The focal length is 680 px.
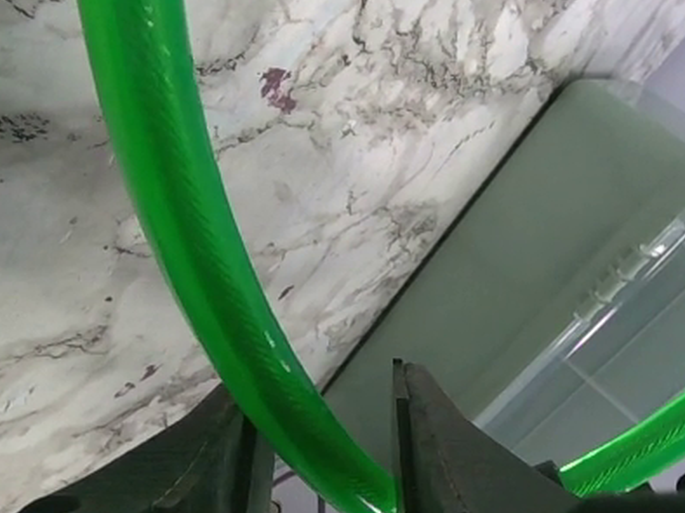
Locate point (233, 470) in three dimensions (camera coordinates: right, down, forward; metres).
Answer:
(-0.018, 0.035, 0.109)

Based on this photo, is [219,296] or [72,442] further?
[72,442]

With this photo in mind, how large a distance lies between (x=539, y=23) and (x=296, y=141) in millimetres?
163

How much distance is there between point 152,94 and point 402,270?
41.5 cm

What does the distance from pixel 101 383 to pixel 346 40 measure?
145mm

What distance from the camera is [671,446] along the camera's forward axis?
0.134m

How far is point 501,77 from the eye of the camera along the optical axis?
1.094 feet

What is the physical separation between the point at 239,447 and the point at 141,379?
0.167m

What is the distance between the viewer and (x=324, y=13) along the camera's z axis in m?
0.181

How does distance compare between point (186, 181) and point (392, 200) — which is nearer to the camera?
point (186, 181)

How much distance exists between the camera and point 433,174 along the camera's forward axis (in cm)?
36.9

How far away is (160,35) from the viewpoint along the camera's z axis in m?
0.078

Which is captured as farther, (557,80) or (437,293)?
(437,293)

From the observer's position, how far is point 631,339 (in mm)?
435

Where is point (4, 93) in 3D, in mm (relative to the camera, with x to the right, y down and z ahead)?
(-60, -29, 123)

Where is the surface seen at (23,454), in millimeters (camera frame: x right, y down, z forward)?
(-111, 69, 236)

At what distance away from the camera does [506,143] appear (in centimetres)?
44.2

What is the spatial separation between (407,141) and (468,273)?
21.1 cm

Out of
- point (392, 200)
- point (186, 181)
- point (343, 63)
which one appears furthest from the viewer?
point (392, 200)

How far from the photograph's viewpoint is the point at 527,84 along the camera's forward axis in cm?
37.7

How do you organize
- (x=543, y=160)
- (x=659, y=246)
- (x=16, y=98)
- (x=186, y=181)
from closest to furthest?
1. (x=186, y=181)
2. (x=16, y=98)
3. (x=659, y=246)
4. (x=543, y=160)

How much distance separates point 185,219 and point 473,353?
424 mm

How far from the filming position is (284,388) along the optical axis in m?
0.104
